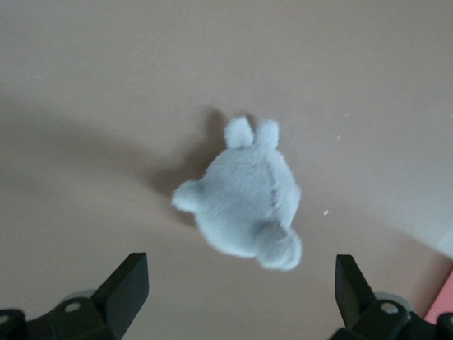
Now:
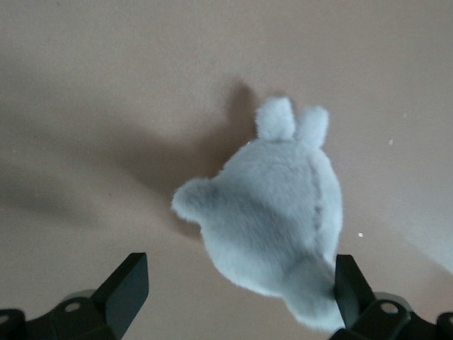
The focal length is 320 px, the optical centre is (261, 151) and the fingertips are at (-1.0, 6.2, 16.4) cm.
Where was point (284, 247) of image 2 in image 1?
[251, 220]
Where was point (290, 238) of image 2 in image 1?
[254, 213]
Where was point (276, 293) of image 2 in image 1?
[251, 253]
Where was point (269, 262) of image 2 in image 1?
[242, 231]
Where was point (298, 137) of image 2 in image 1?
[257, 143]
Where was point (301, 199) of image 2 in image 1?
[260, 186]
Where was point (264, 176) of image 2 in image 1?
[233, 174]
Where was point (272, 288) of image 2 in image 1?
[246, 248]
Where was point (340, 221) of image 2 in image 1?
[294, 200]
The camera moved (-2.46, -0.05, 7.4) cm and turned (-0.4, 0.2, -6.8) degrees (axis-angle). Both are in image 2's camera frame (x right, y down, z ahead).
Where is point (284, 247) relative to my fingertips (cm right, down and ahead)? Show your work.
In image 1: (251, 220)
Lens distortion: small
Without the rotation = (251, 220) rotated by (0.4, -0.2, 6.8) degrees = (242, 216)
Shift in x = 242 - 284 = -42 px
Pixels from centre = 242 - 261 = -19 px
Depth = (focal length × move right - pixels from centre × move ahead) / shift = (320 × (-2.46) - (-19) × 7.4) / (-42) = (-787.2 - (-140.6)) / (-42) = -646.6 / (-42) = 15.4 cm
Right of the camera = (x - centre x) × depth / focal length = (284 - 261) × 15.4 / 320 = 1.1 cm
Down from the camera = (y - centre y) × depth / focal length = (247 - 151) × 15.4 / 320 = 4.6 cm
Offset = (right, down, depth) - fingertips = (1.1, 4.6, 15.4) - (-1.0, 6.2, 16.4) = (2.1, -1.6, -1.0) cm
Between the fingers? maybe
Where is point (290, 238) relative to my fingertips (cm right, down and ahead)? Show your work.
In image 1: (254, 213)
Lens distortion: small
Without the rotation = (254, 213) rotated by (0.4, -0.2, 6.8) degrees = (246, 209)
Shift in x = 246 - 290 = -44 px
Pixels from centre = 246 - 261 = -15 px
Depth = (focal length × move right - pixels from centre × move ahead) / shift = (320 × (-2.46) - (-15) × 7.4) / (-44) = (-787.2 - (-111)) / (-44) = -676.2 / (-44) = 15.4 cm
Right of the camera = (x - centre x) × depth / focal length = (290 - 261) × 15.4 / 320 = 1.4 cm
Down from the camera = (y - centre y) × depth / focal length = (238 - 151) × 15.4 / 320 = 4.2 cm
Offset = (right, down, depth) - fingertips = (1.4, 4.2, 15.4) - (-1.0, 6.2, 16.4) = (2.4, -2.0, -1.0) cm
Between the fingers? no
